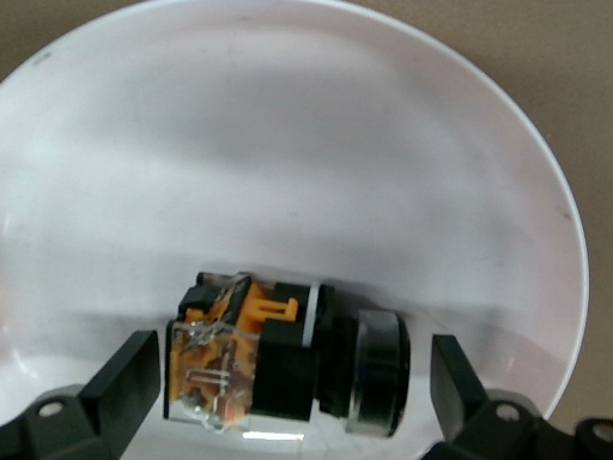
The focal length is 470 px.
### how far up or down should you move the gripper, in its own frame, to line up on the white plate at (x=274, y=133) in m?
up 0.075

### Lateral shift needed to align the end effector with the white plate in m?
left 0.005

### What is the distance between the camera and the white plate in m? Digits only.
0.131

